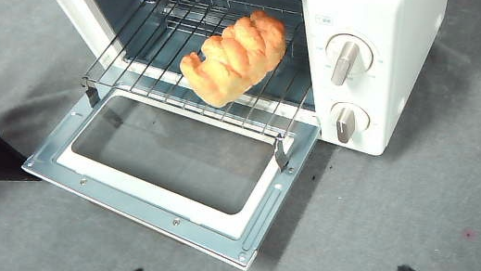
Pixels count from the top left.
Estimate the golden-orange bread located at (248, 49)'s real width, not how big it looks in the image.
I'd estimate 5.6 centimetres.
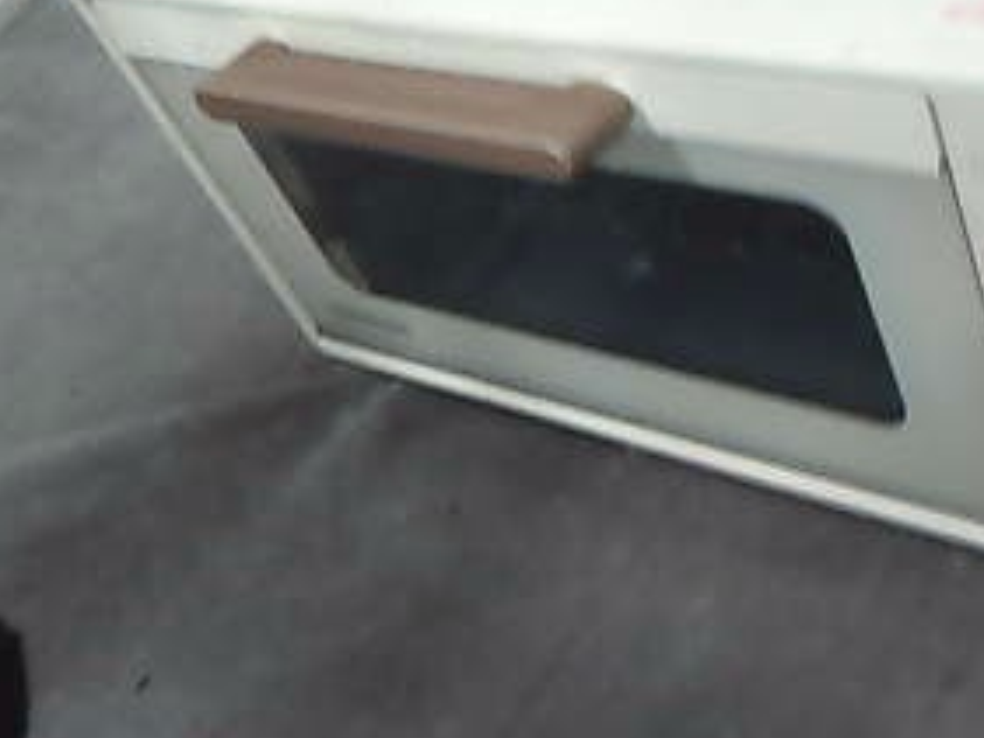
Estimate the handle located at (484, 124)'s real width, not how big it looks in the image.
I'd estimate 2.2 centimetres.
